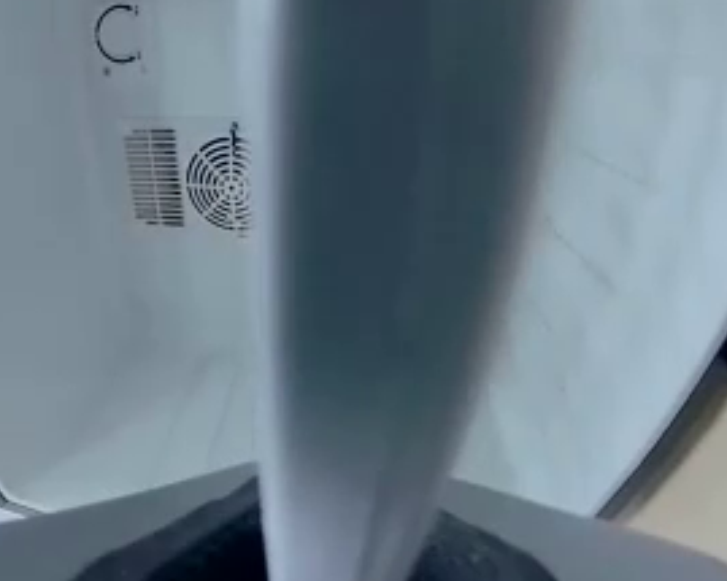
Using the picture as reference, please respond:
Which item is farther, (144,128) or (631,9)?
(144,128)

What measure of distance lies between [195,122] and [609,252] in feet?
1.021

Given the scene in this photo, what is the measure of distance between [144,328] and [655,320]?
43.7cm

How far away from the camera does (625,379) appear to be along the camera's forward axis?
211 mm

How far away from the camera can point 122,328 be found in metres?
0.385

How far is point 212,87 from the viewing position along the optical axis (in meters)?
0.275

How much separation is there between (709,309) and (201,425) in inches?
14.23

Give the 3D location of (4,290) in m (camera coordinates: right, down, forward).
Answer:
(-0.248, 0.004, 0.221)

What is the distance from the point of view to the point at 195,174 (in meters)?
0.313

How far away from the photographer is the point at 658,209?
0.616ft

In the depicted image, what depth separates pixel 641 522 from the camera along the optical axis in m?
0.234

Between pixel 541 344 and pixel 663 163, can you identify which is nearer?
pixel 663 163

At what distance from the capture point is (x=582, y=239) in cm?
26.4

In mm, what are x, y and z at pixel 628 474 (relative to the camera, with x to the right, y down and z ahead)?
(152, 106, 203)

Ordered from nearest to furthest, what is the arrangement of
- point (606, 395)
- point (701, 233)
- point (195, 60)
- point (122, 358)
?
point (701, 233) → point (606, 395) → point (195, 60) → point (122, 358)

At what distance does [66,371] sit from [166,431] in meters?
0.102

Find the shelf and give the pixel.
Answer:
[395,106]

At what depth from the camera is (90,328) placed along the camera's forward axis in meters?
0.333
